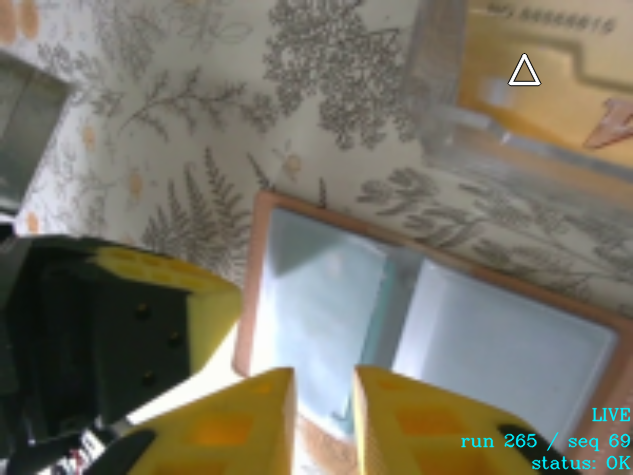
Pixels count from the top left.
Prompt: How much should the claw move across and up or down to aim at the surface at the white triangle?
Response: Roughly 1.9 inches right and 2.7 inches up.

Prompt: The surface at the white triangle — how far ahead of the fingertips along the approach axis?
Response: 1.2 inches in the pointing direction.

